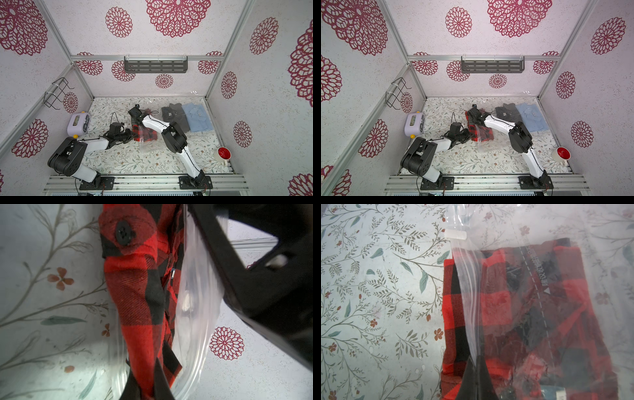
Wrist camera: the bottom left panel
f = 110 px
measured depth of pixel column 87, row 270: 8.3 centimeters
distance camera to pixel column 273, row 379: 51.0 centimeters
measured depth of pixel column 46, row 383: 7.4 centimeters
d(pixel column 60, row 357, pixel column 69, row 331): 1.7 centimeters
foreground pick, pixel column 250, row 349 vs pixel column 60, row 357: pixel column 60, row 357
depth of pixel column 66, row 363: 8.2 centimeters
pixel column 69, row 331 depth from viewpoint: 8.0 centimeters
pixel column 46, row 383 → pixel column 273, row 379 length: 83.5 centimeters
